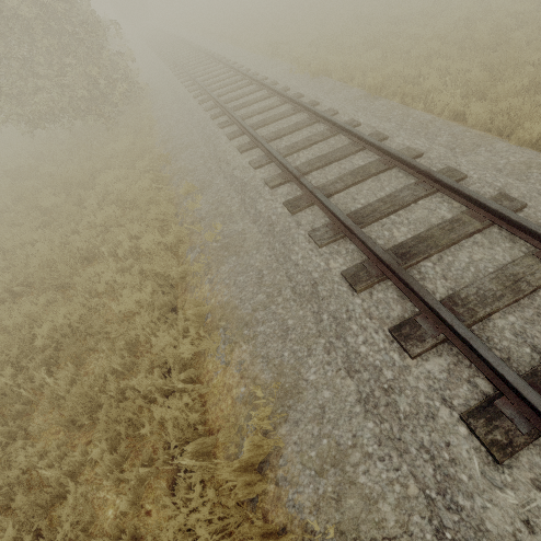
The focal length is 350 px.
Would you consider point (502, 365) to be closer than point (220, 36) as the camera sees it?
Yes

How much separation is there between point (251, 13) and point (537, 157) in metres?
30.2

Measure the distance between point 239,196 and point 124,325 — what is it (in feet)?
9.79

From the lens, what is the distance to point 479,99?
7626 millimetres

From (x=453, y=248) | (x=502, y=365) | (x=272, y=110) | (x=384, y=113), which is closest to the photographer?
(x=502, y=365)

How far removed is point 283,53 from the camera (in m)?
14.8

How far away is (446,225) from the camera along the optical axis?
429 cm

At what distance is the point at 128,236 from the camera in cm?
743

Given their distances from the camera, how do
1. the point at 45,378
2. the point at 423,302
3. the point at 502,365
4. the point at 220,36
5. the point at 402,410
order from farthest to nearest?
the point at 220,36 > the point at 45,378 > the point at 423,302 > the point at 402,410 > the point at 502,365

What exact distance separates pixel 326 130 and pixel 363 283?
4496mm

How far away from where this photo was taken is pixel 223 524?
3.19 m

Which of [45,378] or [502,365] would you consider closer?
[502,365]

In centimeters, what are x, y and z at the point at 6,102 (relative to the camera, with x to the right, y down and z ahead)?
(-791, -510, 1087)

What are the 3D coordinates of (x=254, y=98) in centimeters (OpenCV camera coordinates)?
(-45, -518, 1023)

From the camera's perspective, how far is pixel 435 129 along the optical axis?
645 cm

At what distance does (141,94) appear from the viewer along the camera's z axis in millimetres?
14631

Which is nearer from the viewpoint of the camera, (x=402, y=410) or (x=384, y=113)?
(x=402, y=410)

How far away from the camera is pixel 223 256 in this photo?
550 centimetres

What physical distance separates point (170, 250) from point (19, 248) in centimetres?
372

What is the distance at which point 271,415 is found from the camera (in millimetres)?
3549

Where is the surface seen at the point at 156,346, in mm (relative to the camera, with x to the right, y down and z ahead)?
(-1488, 985, 4834)

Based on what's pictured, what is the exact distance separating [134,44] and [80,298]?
34898 millimetres
